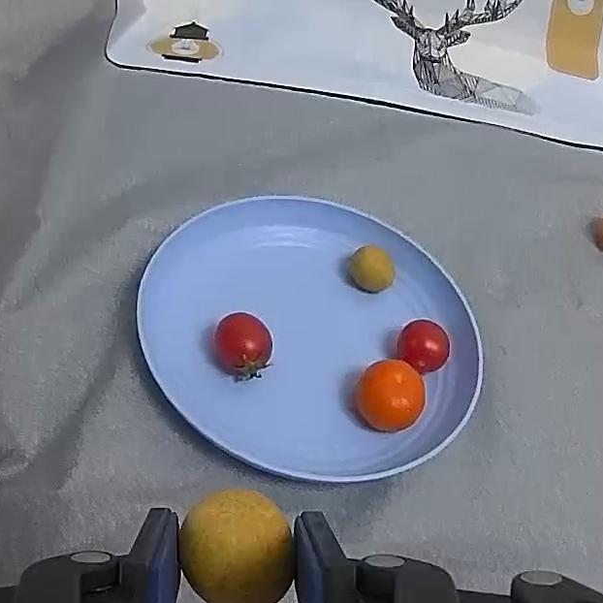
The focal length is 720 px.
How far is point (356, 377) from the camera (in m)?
0.396
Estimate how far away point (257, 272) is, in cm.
42.8
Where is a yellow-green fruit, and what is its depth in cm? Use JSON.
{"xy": [237, 551], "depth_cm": 13.2}
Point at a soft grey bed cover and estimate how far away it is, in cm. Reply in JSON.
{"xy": [600, 482], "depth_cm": 37.9}
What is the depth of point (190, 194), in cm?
46.6
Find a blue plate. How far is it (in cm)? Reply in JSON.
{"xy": [164, 327], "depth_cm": 38.6}
